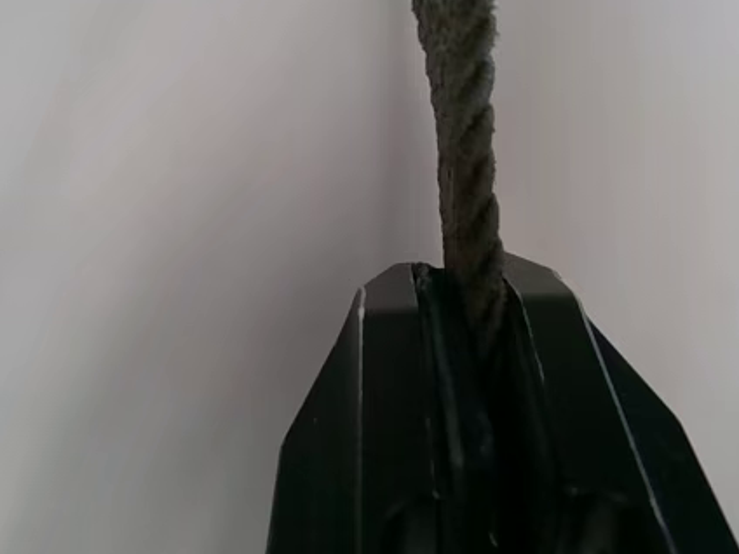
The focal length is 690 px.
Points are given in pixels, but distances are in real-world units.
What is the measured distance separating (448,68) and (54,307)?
0.078m

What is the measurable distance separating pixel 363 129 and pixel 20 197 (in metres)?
0.061

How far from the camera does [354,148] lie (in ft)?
0.381

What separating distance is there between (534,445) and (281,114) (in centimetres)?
7.9

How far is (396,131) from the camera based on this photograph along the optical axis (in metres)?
0.116

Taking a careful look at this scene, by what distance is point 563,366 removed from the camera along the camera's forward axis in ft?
0.207

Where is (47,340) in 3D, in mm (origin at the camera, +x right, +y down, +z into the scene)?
(-52, 10, 114)

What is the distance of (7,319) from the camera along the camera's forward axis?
11.6 centimetres

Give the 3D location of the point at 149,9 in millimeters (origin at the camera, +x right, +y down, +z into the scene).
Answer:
(-41, -50, 127)

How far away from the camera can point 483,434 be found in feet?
0.204

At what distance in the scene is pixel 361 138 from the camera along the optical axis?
0.382 feet

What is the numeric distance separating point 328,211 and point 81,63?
0.056m

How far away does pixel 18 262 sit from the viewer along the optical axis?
0.119 m

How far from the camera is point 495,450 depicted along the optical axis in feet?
0.218

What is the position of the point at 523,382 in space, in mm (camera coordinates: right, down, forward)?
(14, 10, 64)

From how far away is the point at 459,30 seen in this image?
72mm
